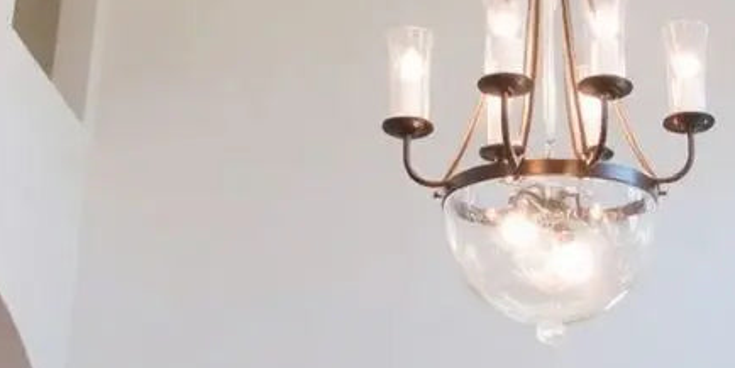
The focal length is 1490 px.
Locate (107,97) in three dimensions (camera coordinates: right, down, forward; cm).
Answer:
(-97, -33, 576)

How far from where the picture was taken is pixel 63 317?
5375 mm

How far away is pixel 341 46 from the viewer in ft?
18.9

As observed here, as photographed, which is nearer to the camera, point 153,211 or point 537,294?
point 537,294

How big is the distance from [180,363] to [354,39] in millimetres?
1380

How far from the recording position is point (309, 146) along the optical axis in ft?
18.5

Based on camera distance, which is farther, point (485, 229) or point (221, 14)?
point (221, 14)

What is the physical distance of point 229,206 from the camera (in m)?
5.59

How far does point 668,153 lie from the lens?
5.42 metres

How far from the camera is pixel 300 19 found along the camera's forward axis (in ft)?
19.1

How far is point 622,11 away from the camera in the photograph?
110 inches

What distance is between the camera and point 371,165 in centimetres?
556

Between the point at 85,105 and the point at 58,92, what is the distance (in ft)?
0.88

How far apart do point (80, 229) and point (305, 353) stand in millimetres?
949

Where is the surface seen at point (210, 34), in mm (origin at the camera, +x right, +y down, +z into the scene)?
(-597, -573, 5831)

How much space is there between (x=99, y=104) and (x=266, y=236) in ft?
2.72

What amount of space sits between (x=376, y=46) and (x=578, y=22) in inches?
33.5

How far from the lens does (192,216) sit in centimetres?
558

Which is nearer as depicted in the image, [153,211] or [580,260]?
[580,260]

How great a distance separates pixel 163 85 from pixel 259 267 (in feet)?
2.69

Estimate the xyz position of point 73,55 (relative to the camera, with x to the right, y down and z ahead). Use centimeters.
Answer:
(-108, -48, 569)
